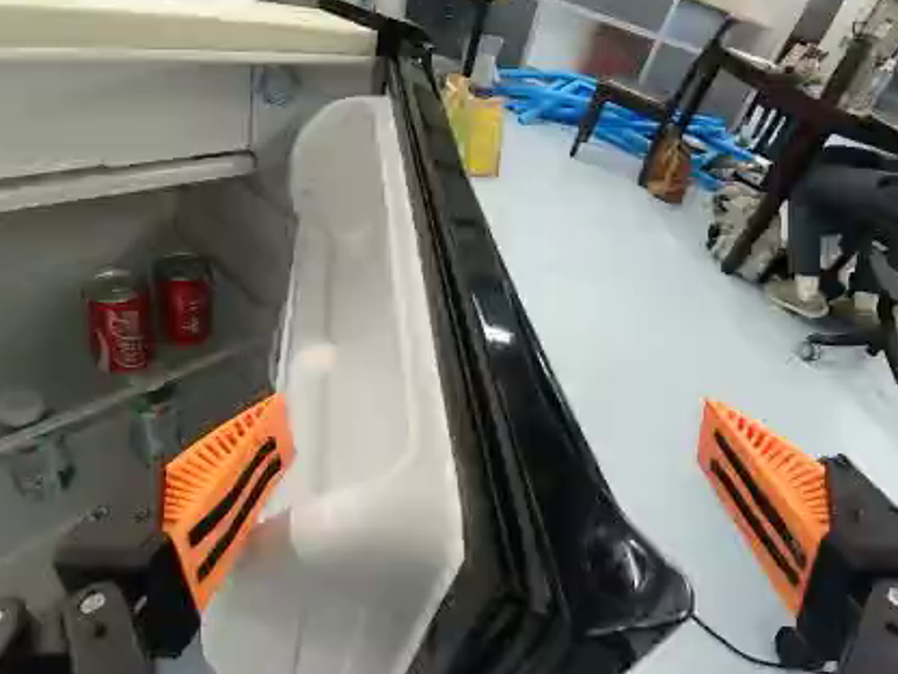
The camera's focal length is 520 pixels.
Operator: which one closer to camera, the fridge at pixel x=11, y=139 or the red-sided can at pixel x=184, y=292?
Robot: The fridge
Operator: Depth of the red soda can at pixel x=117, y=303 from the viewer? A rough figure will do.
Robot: 51 cm
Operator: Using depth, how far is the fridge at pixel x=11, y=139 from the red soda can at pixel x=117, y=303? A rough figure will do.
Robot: 20 cm
